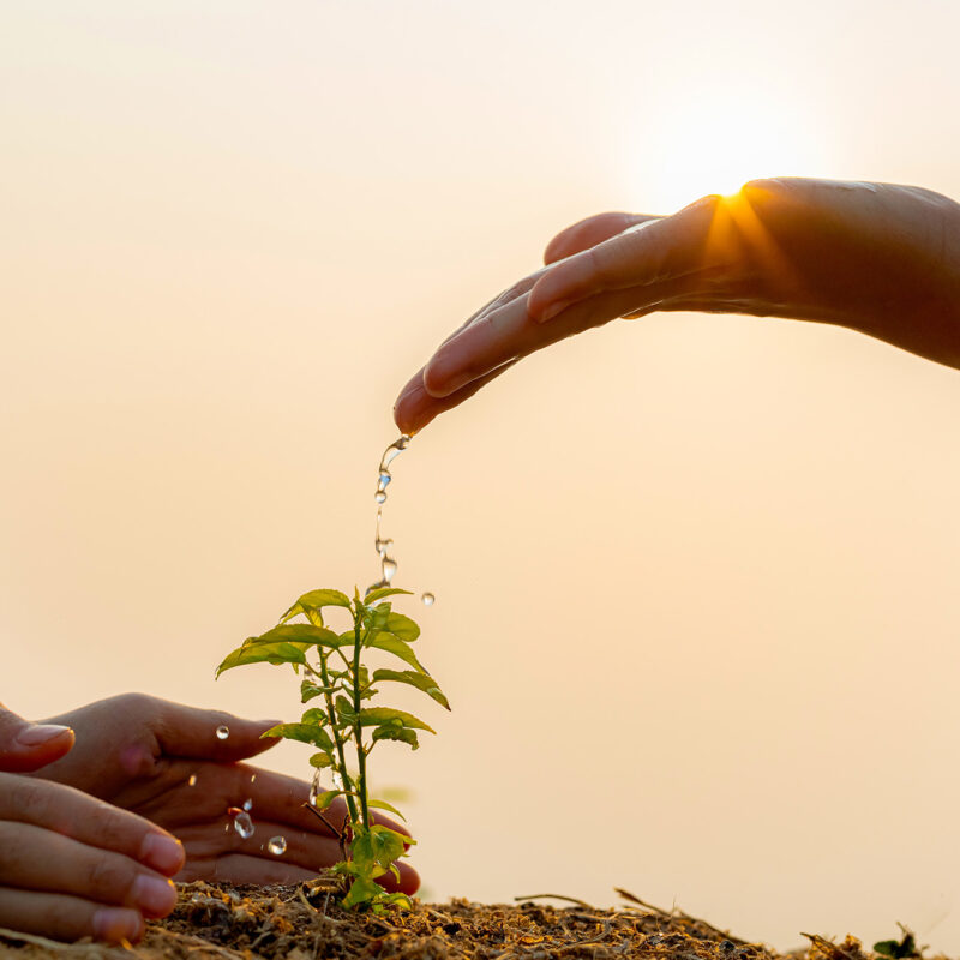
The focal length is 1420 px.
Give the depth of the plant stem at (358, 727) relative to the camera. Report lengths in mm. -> 531
